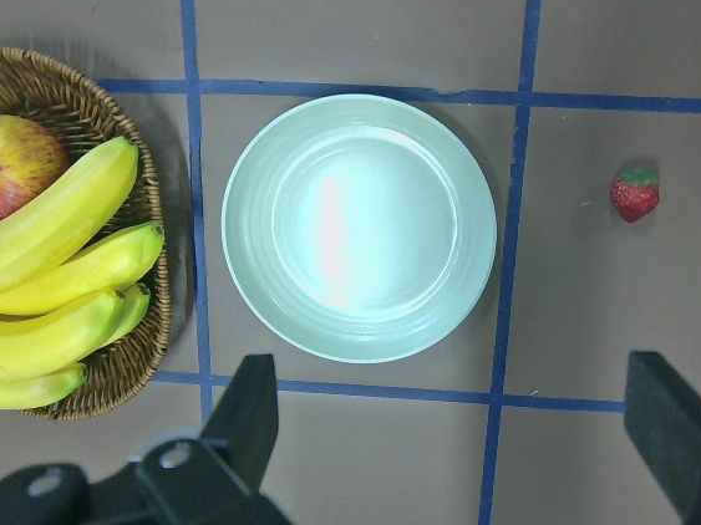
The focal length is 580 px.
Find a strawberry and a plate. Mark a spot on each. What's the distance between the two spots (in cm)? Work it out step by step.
Strawberry: at (635, 189), depth ≈ 39.4 cm
Plate: at (357, 210), depth ≈ 42.9 cm
Difference in the image plane ≈ 19.1 cm
Depth difference = 42.9 - 39.4 = 3.5 cm
Total distance = √(difference in the image plane² + depth difference²) = √(19.1² + 3.5²) = 19.4 cm
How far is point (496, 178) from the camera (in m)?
0.425
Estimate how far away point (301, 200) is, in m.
0.429
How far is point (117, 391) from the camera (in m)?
0.449
